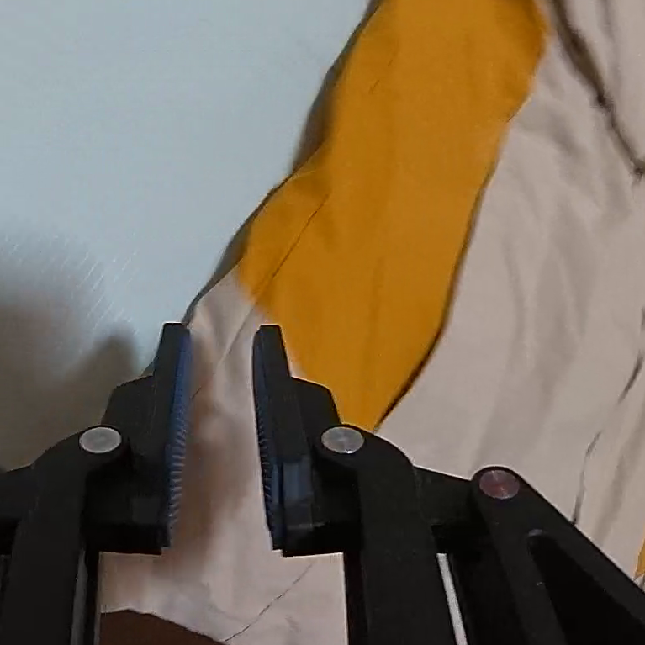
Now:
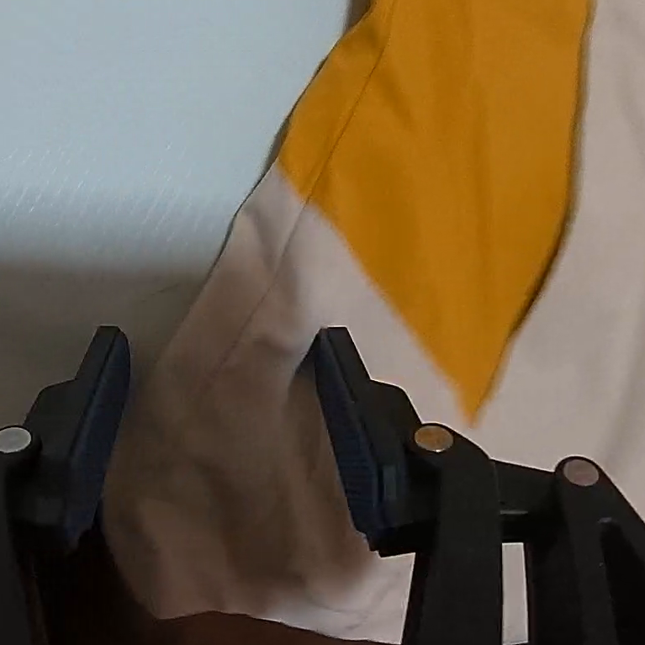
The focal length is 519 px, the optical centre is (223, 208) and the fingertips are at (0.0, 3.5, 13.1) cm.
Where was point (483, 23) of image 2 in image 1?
[403, 176]
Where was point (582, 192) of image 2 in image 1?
[452, 317]
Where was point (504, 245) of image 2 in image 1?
[385, 353]
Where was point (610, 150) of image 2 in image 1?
[482, 284]
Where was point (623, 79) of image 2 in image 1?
[507, 226]
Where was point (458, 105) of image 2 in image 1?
[370, 241]
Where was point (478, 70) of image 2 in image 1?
[390, 214]
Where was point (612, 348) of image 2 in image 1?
[461, 440]
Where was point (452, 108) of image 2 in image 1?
[365, 243]
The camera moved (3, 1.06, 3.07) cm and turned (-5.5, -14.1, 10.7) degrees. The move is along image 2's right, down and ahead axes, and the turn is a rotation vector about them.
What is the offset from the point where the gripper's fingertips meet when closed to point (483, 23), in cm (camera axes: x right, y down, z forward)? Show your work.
In image 1: (403, 176)
Lens distortion: too large to triangulate
Depth ≈ 14.4 cm
Right of the camera ≈ 8.4 cm
Down from the camera ≈ -5.9 cm
From the fingertips = (right, down, depth) - fingertips = (8.4, -5.9, 14.4) - (0.0, 3.5, 13.1) = (8.4, -9.4, 1.3) cm
Is that point where the fingertips would close? no
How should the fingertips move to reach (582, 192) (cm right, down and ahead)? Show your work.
In image 1: (452, 317)
Lens distortion: too large to triangulate
Depth ≈ 14.7 cm
Right of the camera ≈ 12.3 cm
Down from the camera ≈ -0.5 cm
From the fingertips = (right, down, depth) - fingertips = (12.3, -0.5, 14.7) - (0.0, 3.5, 13.1) = (12.3, -4.0, 1.6) cm
Is that point where the fingertips would close? no
